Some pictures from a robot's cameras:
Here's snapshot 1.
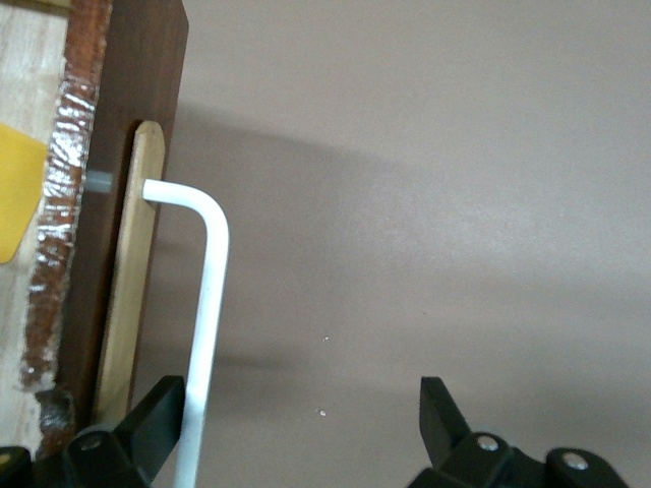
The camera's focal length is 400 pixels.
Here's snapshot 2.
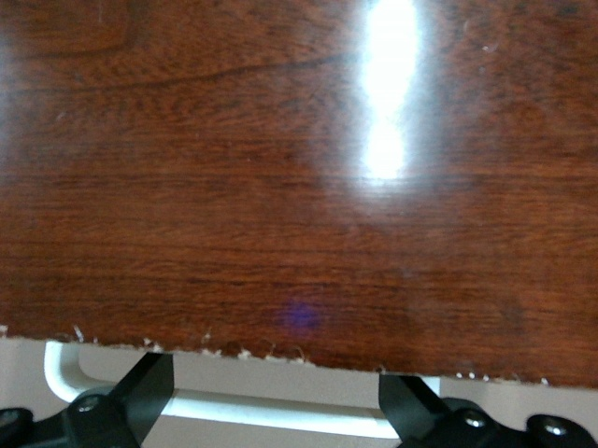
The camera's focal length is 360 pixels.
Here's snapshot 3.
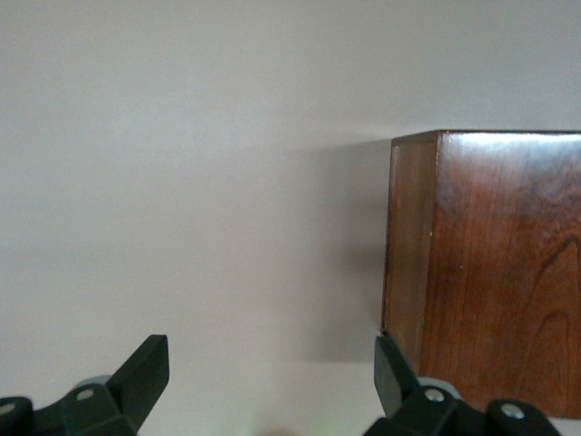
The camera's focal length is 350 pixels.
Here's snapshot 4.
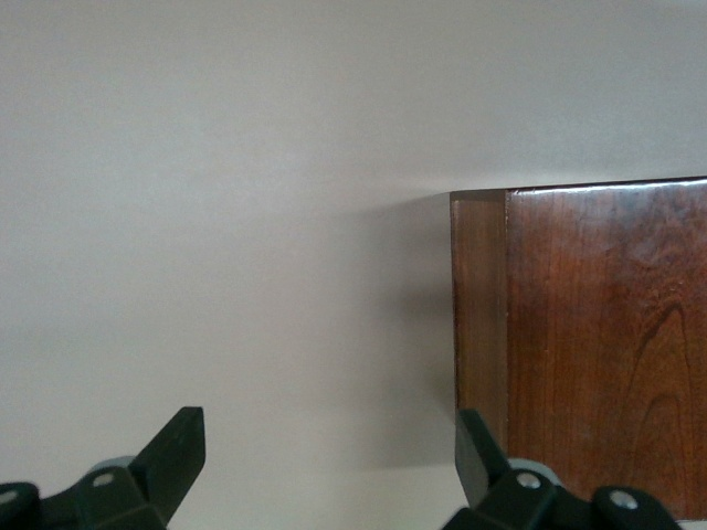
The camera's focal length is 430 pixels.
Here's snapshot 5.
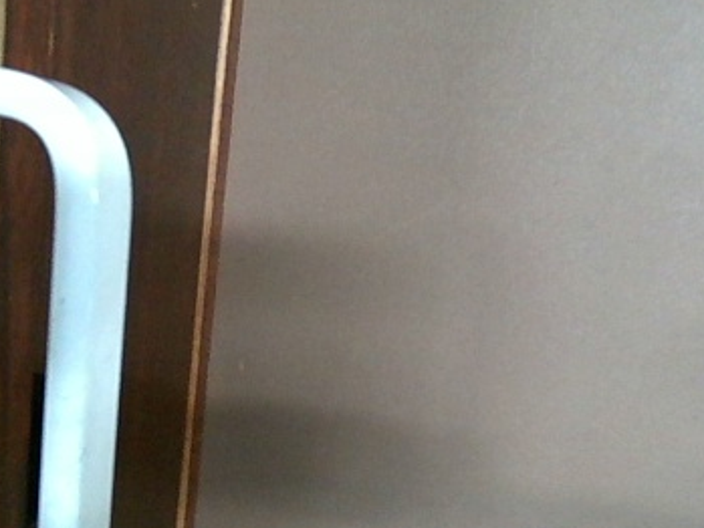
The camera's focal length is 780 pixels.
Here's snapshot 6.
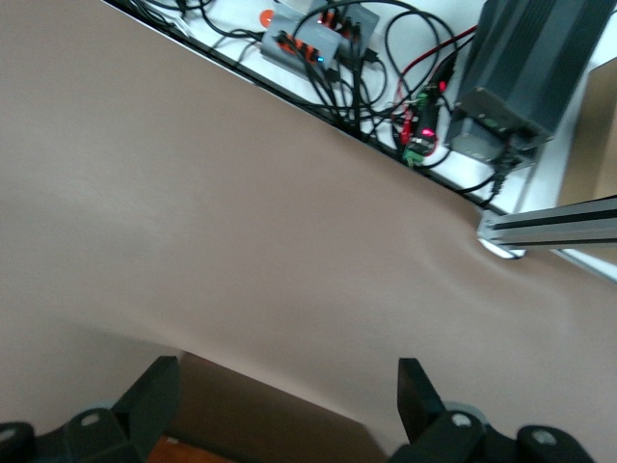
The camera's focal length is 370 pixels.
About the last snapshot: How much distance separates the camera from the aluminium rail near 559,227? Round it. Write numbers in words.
Forty centimetres
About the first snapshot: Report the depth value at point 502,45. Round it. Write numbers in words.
Thirty-one centimetres
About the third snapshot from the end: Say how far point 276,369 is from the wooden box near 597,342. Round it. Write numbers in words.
Forty-one centimetres
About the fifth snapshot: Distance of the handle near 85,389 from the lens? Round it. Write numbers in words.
Twelve centimetres
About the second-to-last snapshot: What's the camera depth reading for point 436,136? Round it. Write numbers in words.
Twenty-six centimetres
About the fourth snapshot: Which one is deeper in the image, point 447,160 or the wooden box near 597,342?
Point 447,160
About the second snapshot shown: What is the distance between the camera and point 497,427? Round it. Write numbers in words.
Ten centimetres
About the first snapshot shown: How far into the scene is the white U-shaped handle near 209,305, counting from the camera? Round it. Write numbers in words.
Thirteen centimetres
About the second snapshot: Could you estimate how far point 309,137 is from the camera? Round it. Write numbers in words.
Eleven centimetres
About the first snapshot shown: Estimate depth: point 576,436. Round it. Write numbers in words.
Thirty-one centimetres
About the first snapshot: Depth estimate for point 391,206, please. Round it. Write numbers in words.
Thirty centimetres
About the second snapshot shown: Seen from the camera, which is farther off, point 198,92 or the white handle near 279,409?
The white handle near 279,409
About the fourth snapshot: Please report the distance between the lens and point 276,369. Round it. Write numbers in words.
Sixty-two centimetres
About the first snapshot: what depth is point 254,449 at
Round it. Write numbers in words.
Twenty-eight centimetres
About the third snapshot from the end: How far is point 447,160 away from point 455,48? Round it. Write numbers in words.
Fourteen centimetres
